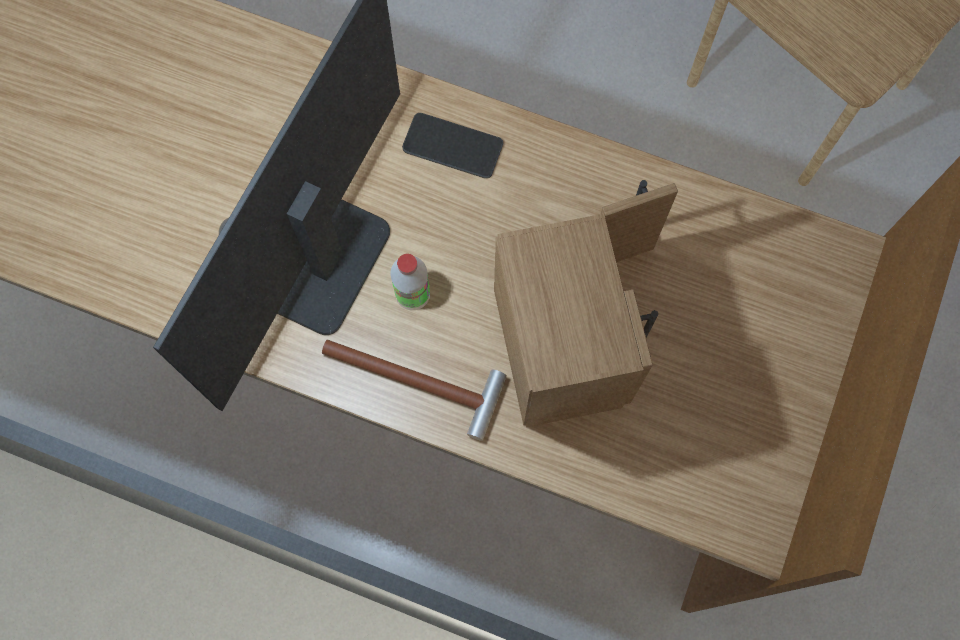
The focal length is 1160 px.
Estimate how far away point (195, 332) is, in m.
1.508
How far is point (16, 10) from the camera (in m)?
2.042
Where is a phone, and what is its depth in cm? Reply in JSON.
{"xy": [452, 145], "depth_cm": 196.0}
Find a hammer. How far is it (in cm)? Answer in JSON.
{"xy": [428, 384], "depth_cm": 182.8}
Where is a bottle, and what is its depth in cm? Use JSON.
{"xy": [410, 282], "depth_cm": 177.3}
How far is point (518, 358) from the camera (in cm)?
167.6
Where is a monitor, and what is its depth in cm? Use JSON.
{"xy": [292, 219], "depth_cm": 164.8}
